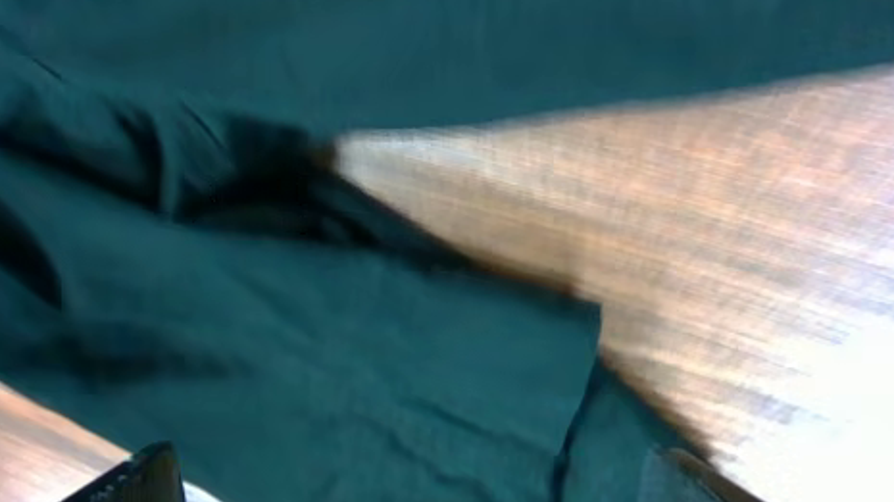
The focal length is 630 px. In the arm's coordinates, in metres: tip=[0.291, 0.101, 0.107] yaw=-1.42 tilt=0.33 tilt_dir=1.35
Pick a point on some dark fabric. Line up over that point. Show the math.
Dark fabric: at (108, 56)
Where the gripper would land: (541, 243)
Gap right in the image ≈ -0.167 m
Gap up in the image ≈ 0.059 m
Image right, in the arm's axes = (cos(yaw), sin(yaw)) = (cos(-1.42), sin(-1.42)) = (0.150, -0.989)
Image up, in the arm's axes = (-sin(yaw), cos(yaw)) = (0.989, 0.150)
Move = gap right × image right + gap up × image up = -0.167 × (0.150, -0.989) + 0.059 × (0.989, 0.150) = (0.033, 0.174) m
Target = tip + move = (0.291, 0.101) + (0.033, 0.174) = (0.324, 0.275) m
Distance to move = √(0.033² + 0.174²) = 0.177 m
Lined up before the move (within 0.02 m)? 0.177 ≥ 0.02, so no
